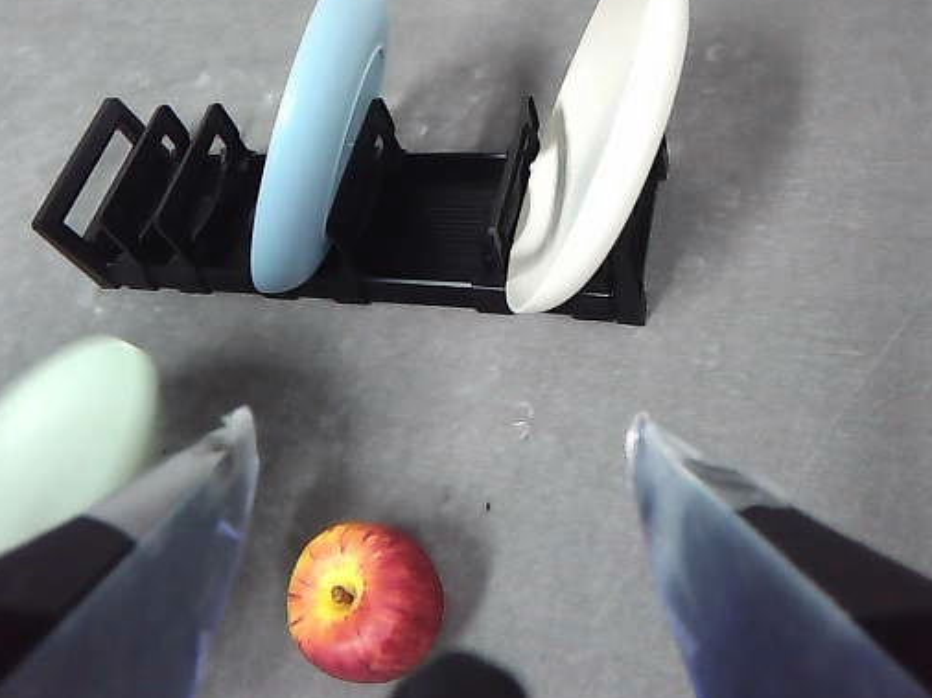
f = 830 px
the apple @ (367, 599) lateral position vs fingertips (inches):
1.3 left
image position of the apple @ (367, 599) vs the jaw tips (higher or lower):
lower
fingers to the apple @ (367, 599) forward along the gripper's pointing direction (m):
0.179
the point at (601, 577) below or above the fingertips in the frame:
below
